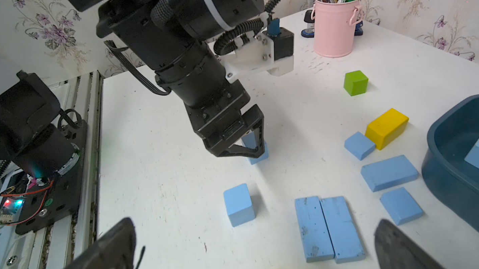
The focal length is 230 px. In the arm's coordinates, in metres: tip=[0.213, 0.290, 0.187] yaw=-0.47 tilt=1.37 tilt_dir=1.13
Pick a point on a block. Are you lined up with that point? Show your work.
Block: pixel (316, 239)
Spot straight below the gripper: below the picture
Offset right in the picture ≈ 0.046 m
Offset up in the picture ≈ 0.065 m
Picture right, in the arm's axes = (cos(yaw), sin(yaw)) = (cos(-0.47), sin(-0.47)) = (0.892, -0.453)
Picture up, in the arm's axes = (-sin(yaw), cos(yaw)) = (0.453, 0.892)
Move = offset right × picture right + offset up × picture up = 0.046 × (0.892, -0.453) + 0.065 × (0.453, 0.892) = (0.070, 0.037) m
Goal = tip + move = (0.213, 0.290) + (0.070, 0.037) = (0.283, 0.327) m
Length of the move = √(0.070² + 0.037²) = 0.079 m
Lined up (within 0.02 m)? 0.079 ≥ 0.02, so no
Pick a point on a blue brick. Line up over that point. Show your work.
Blue brick: pixel (385, 174)
Spot straight below the gripper: below the picture
Offset right in the picture ≈ 0.147 m
Offset up in the picture ≈ 0.135 m
Picture right, in the arm's axes = (cos(yaw), sin(yaw)) = (cos(-0.47), sin(-0.47)) = (0.892, -0.453)
Picture up, in the arm's axes = (-sin(yaw), cos(yaw)) = (0.453, 0.892)
Move = offset right × picture right + offset up × picture up = 0.147 × (0.892, -0.453) + 0.135 × (0.453, 0.892) = (0.192, 0.054) m
Goal = tip + move = (0.213, 0.290) + (0.192, 0.054) = (0.405, 0.344) m
Length of the move = √(0.192² + 0.054²) = 0.199 m
Lined up before moving (within 0.02 m)? 0.199 ≥ 0.02, so no
